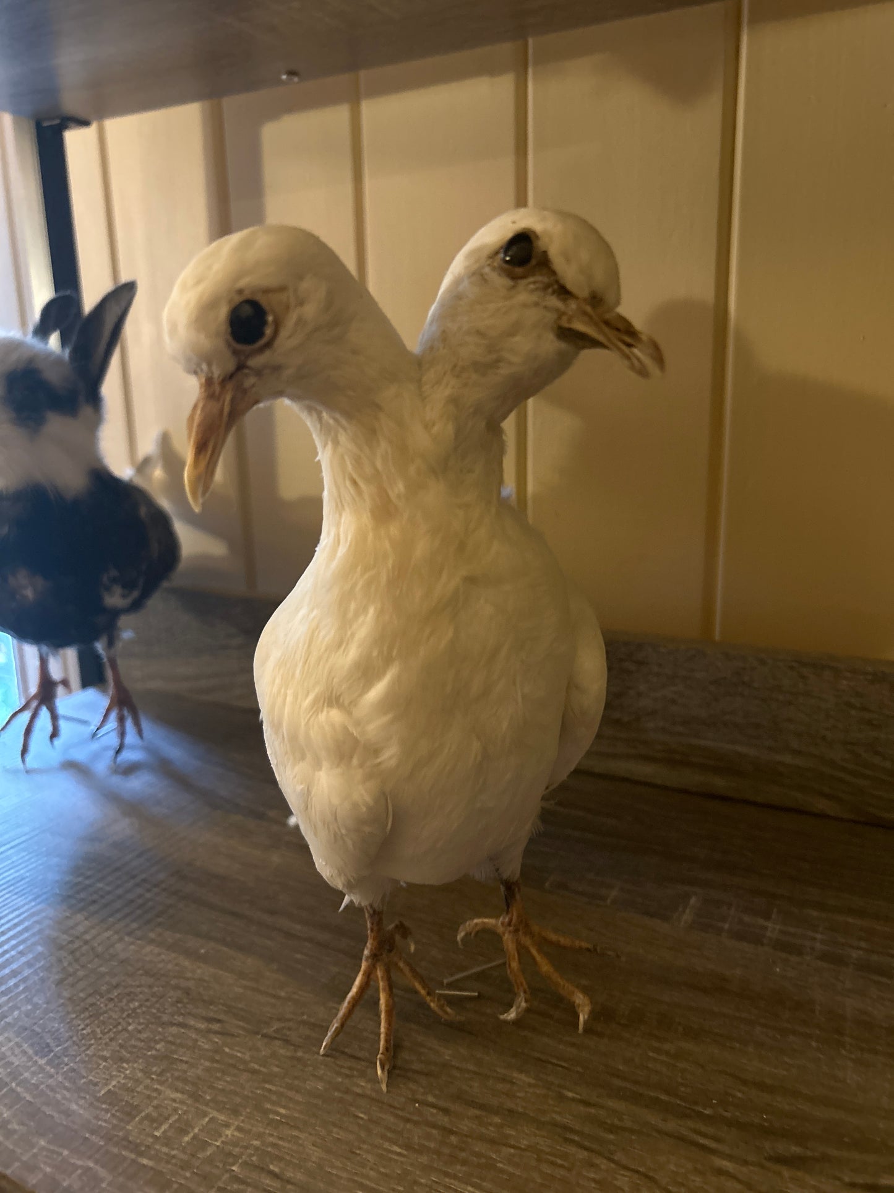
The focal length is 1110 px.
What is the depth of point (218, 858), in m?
0.416
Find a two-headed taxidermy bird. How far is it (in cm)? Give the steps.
Location: (415, 561)
Edge pixels: (308, 233), (451, 1014)
Size in pixels = sqrt((451 - 308)^2 + (1014 - 233)^2) = 794 px
True size ≈ 22.0 cm
Distance from the camera = focal length * true size / size in pixels = 1110 * 22.0 / 794 = 30.8 cm
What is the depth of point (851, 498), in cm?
41.1
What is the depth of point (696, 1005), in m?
0.338
